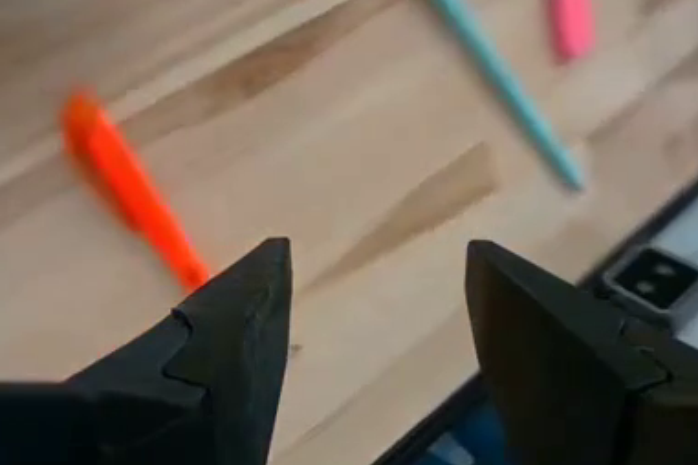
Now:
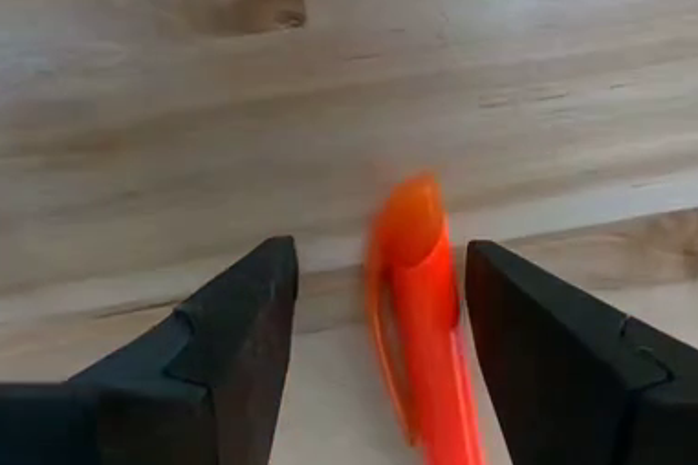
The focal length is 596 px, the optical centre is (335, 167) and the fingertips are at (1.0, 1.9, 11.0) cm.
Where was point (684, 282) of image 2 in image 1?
[249, 100]
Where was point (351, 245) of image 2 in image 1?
[53, 141]
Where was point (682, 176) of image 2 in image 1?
[222, 45]
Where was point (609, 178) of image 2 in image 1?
[183, 59]
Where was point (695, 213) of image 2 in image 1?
[237, 62]
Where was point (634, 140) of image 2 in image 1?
[189, 33]
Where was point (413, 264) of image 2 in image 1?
[94, 141]
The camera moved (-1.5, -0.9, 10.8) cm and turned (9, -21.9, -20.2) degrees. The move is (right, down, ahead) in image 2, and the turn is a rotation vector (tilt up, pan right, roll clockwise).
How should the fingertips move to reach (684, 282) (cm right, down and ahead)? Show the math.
Match in image 1: (249, 100)
Lens distortion: small
Corrected for the turn = (249, 100) rotated by (-9, 21.9, 20.2) degrees = (488, 208)
Parallax in x = 488 − 684 = -196 px
Pixels from centre = 488 − 335 = 153 px
Depth = (focal length × move right − pixels from centre × move ahead) / parallax = (596 × (-1.5) − 153 × 10.8) / (-196) = (-894 − 1652.4) / (-196) = -2546.4 / (-196) = 13.0 cm
Right of the camera = (x − centre x) × depth / focal length = (684 − 335) × 13.0 / 596 = 7.6 cm
Down from the camera = (y − centre y) × depth / focal length = (282 − 167) × 13.0 / 596 = 2.5 cm
From the fingertips = (right, down, depth) − fingertips = (7.6, 2.5, 13.0) − (1.0, 1.9, 11.0) = (6.6, 0.6, 2.0) cm
Would closing now pinch that exact spot? no
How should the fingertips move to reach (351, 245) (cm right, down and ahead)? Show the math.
Match in image 1: (53, 141)
Lens distortion: small
Corrected for the turn = (53, 141) rotated by (-9, 21.9, 20.2) degrees = (304, 183)
Parallax in y = 183 − 245 = -62 px
Pixels from centre = 183 − 167 = 16 px
Depth = (focal length × move down − pixels from centre × move ahead) / parallax = (596 × (-0.9) − 16 × 10.8) / (-62) = (-536.4 − 172.8) / (-62) = -709.2 / (-62) = 11.4 cm
Right of the camera = (x − centre x) × depth / focal length = (351 − 335) × 11.4 / 596 = 0.3 cm
Down from the camera = (y − centre y) × depth / focal length = (245 − 167) × 11.4 / 596 = 1.5 cm
From the fingertips = (right, down, depth) − fingertips = (0.3, 1.5, 11.4) − (1.0, 1.9, 11.0) = (-0.7, -0.4, 0.4) cm
Would closing now pinch that exact spot? maybe
